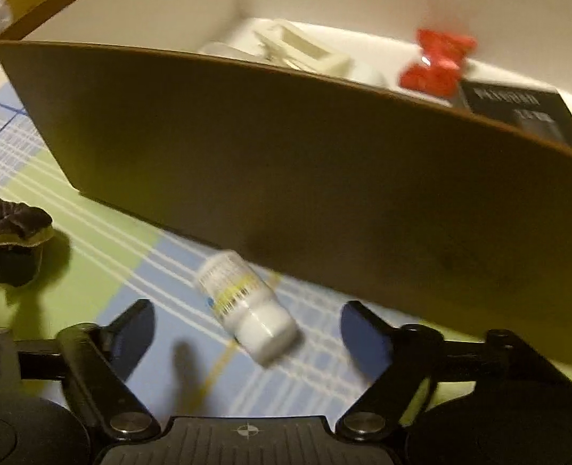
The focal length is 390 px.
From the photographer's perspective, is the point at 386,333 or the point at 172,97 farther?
the point at 172,97

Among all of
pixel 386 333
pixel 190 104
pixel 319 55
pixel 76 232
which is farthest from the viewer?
pixel 319 55

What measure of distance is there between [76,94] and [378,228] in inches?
5.31

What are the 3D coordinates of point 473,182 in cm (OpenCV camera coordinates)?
(5.3, -1.3, 10.3)

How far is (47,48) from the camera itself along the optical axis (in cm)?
12.8

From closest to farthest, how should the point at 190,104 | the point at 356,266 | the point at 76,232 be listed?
the point at 190,104, the point at 356,266, the point at 76,232

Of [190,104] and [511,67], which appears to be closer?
[190,104]

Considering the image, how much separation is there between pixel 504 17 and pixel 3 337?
0.364m

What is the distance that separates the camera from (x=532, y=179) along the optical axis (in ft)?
0.302

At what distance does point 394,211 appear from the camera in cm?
12.8

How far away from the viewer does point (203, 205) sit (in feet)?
0.587

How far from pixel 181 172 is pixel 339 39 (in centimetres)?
23.7

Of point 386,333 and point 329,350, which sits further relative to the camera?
point 329,350

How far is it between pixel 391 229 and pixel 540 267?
5.7 cm

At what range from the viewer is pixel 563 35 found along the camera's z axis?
23.7 cm

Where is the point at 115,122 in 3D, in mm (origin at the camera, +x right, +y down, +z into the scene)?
(-72, -46, 152)

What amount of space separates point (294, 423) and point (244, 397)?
11.8 cm

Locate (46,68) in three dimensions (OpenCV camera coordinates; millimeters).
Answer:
(-103, -71, 140)

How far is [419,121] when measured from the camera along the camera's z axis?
0.095 meters

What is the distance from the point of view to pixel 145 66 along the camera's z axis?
0.117 m

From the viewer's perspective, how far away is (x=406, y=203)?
0.122 meters

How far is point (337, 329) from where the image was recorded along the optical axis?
0.612 ft

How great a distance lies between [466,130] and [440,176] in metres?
0.019
